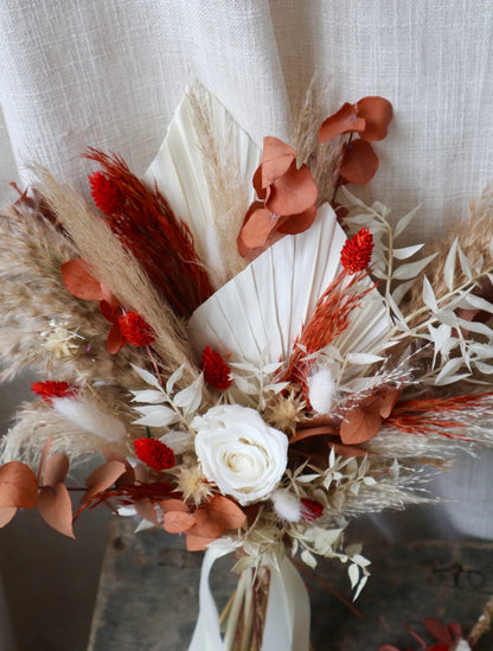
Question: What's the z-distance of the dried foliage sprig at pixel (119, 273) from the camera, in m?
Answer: 0.632 m

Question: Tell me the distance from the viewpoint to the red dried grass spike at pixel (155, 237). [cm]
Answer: 68.6 cm

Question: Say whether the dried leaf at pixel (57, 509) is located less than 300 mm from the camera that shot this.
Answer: no

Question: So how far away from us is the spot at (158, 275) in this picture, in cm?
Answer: 69.8 cm

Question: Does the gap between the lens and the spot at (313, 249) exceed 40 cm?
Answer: yes

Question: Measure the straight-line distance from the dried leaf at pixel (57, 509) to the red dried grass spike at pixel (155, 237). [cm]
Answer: 19.8 cm

